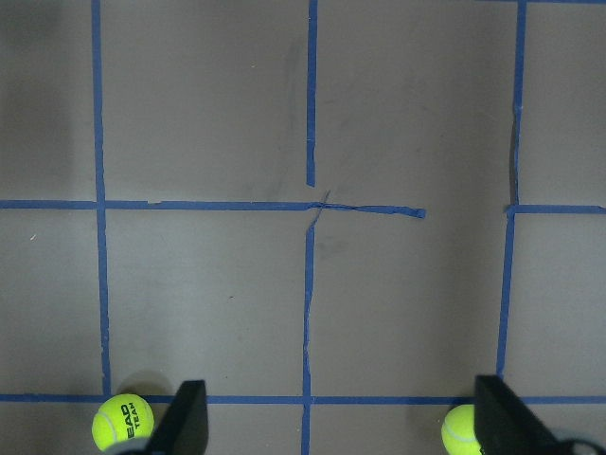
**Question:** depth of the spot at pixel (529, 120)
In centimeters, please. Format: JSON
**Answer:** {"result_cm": 50.4}

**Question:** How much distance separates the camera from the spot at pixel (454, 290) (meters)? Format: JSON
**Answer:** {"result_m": 0.523}

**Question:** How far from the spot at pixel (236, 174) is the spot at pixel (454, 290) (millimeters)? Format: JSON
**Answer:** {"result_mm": 290}

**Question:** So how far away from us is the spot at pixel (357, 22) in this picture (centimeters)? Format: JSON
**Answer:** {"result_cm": 49.2}

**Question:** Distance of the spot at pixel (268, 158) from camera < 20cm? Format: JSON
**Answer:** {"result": false}

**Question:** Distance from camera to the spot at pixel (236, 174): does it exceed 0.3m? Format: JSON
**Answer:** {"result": true}

